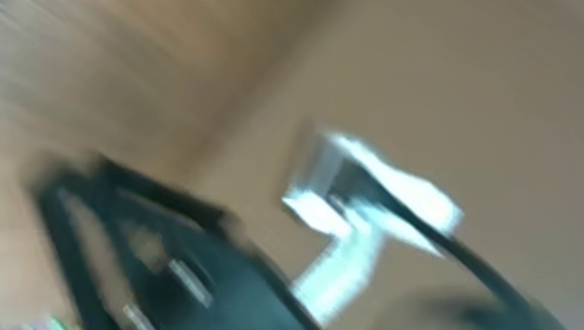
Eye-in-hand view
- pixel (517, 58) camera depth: 87.1 centimeters.
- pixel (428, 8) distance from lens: 88.7 centimeters.
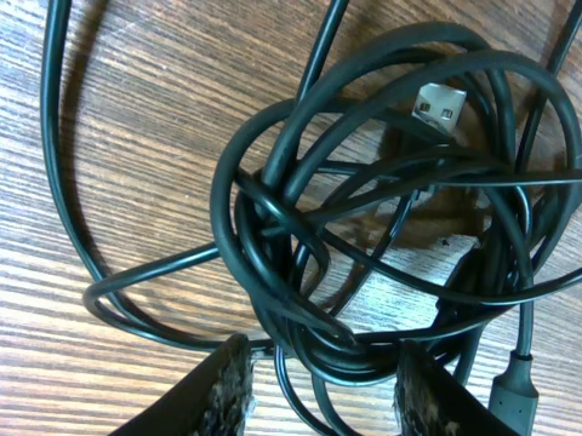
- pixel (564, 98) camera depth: 9.6 centimeters.
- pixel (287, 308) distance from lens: 9.3 centimeters.
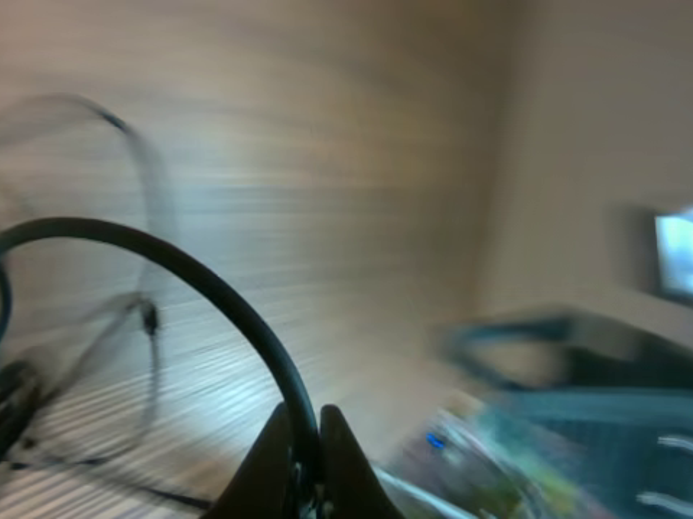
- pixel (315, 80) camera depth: 38.2 centimeters.
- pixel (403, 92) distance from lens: 49.6 centimeters.
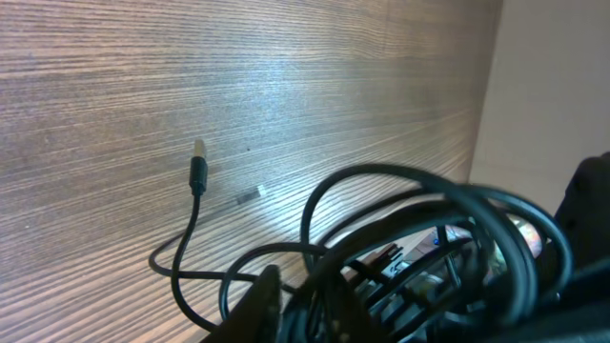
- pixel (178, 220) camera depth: 26.7 centimeters.
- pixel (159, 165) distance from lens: 24.4 centimeters.
